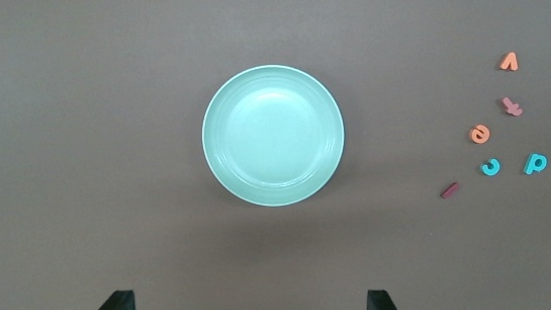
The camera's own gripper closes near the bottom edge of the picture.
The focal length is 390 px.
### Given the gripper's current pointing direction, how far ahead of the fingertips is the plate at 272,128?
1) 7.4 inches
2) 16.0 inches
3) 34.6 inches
2)

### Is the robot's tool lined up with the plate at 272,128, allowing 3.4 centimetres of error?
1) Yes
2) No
2)

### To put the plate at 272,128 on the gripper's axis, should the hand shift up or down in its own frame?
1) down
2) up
2)

